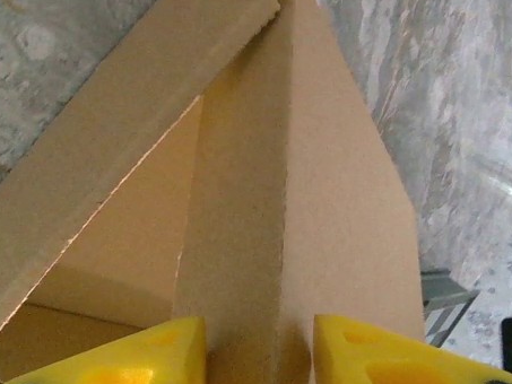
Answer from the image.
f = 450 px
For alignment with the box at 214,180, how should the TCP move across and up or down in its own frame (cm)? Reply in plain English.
Shift it 1.1 cm left and 2.1 cm up.
